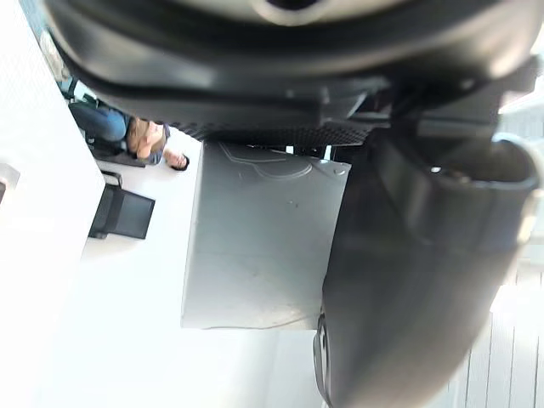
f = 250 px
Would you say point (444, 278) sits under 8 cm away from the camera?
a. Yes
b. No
a
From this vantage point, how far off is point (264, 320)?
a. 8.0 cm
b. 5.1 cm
a
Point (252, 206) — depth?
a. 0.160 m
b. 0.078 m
b
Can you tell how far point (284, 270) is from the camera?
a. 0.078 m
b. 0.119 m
a
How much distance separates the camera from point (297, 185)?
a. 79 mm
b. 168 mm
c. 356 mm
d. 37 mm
a
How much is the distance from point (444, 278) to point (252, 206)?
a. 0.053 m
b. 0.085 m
a
